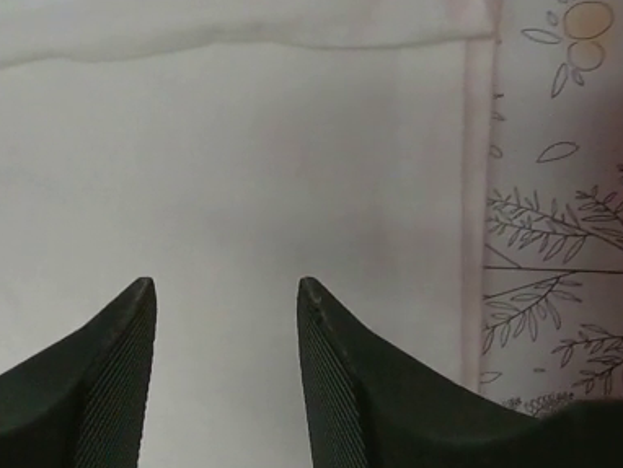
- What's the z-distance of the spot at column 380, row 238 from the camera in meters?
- Around 0.220 m.
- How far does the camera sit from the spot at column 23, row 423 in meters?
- Around 0.065 m.
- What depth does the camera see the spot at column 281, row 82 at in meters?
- Around 0.219 m.
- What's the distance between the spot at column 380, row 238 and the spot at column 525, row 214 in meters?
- Around 0.046 m.
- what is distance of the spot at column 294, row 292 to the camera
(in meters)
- Around 0.231 m.
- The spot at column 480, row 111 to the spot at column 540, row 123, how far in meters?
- Around 0.018 m.
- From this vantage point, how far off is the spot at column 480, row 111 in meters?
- Around 0.206 m.
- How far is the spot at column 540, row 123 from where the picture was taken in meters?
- Around 0.203 m.
